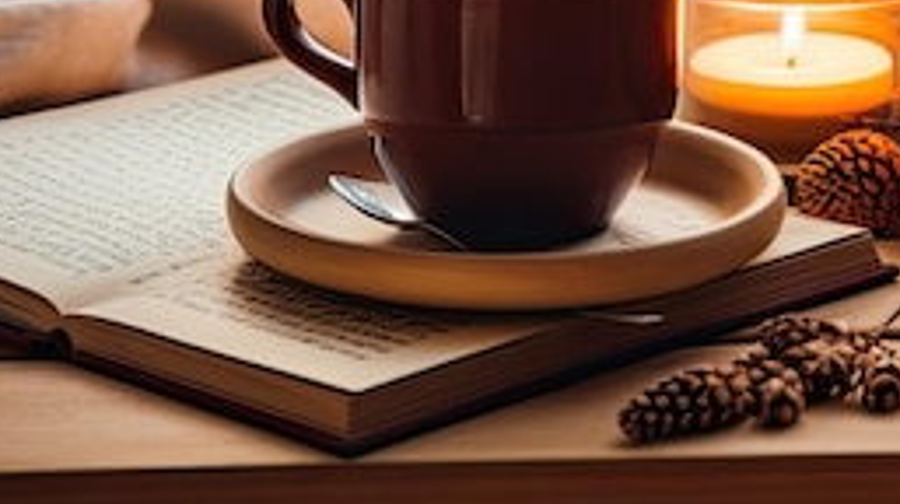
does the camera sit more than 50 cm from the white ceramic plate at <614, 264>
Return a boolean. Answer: True
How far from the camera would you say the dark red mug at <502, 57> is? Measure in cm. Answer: That's 99.3 cm.
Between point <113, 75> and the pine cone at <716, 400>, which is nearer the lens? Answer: The pine cone at <716, 400>, it seems.
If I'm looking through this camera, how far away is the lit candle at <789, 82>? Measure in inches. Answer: That's 45.6 in.
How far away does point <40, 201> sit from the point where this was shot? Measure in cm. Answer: Roughly 107.6 cm from the viewpoint.
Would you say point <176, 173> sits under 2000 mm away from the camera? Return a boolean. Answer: True
